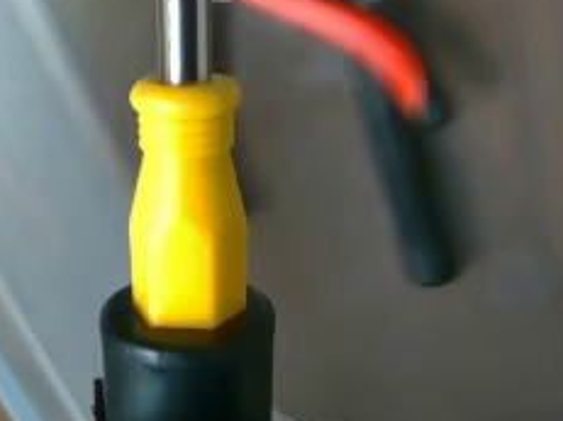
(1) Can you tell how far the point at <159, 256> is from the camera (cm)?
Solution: 8.0 cm
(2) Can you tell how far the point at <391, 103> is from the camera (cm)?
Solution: 24.1 cm
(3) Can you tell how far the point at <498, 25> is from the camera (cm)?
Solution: 23.9 cm
